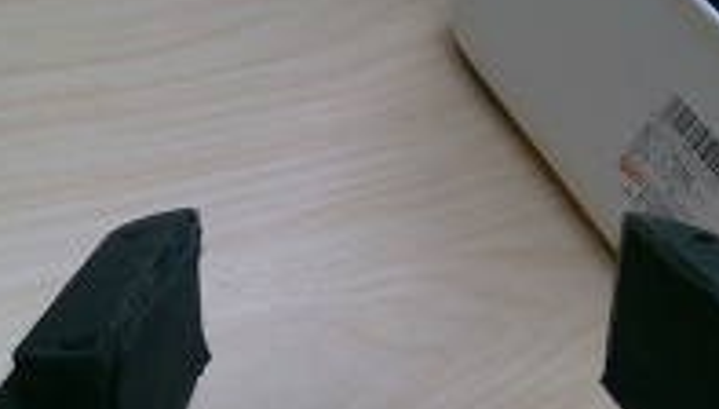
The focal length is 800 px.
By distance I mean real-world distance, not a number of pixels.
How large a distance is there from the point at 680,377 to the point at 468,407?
0.422 feet

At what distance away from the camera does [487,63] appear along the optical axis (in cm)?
27.2

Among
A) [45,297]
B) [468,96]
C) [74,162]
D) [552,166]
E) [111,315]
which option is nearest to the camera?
[111,315]

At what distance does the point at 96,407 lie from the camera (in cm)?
6.9

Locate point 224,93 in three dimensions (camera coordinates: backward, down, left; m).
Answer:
(-0.259, -0.036, 0.044)

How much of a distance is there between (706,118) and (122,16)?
0.19 metres

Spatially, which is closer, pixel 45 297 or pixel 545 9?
pixel 45 297

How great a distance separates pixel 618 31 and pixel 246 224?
0.12 m

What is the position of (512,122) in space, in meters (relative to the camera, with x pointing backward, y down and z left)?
(-0.282, -0.029, -0.054)

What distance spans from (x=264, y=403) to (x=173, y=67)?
0.12m

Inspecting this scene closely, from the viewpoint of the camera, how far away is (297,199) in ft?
0.79

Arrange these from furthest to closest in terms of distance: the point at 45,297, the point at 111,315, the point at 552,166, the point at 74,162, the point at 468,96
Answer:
the point at 468,96 > the point at 552,166 > the point at 74,162 > the point at 45,297 > the point at 111,315

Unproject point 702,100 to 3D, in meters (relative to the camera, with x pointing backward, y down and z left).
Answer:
(-0.198, -0.026, -0.085)

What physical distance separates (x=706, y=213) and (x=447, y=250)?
7.3cm

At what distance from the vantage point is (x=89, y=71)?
252 millimetres

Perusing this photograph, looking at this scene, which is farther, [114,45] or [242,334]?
[114,45]

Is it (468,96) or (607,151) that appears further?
(468,96)

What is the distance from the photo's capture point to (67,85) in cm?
24.7

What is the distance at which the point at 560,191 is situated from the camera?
26.6cm

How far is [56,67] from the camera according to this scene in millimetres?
251

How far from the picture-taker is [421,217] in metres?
0.25

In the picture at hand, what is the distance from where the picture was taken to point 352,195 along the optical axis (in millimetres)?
245

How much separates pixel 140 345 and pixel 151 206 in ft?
0.51
